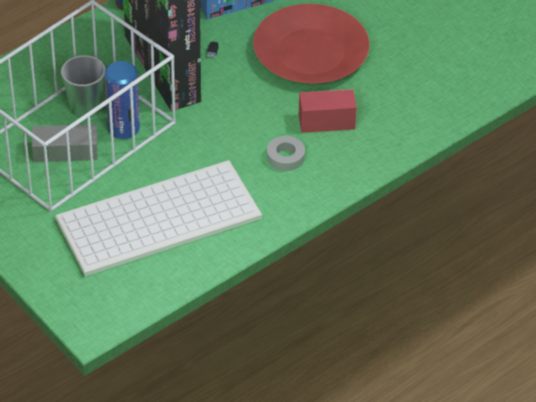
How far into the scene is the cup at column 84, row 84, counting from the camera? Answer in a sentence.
Along the camera's viewing axis, the cup at column 84, row 84 is 3.37 meters out.
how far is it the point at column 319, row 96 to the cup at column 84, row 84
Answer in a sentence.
The point at column 319, row 96 and the cup at column 84, row 84 sit about 0.40 meters from each other.
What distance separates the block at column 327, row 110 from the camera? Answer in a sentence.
Measured from the camera, the block at column 327, row 110 is 3.31 meters away.
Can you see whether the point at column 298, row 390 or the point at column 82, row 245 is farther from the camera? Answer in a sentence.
Of the point at column 298, row 390 and the point at column 82, row 245, the camera is farther from the point at column 298, row 390.
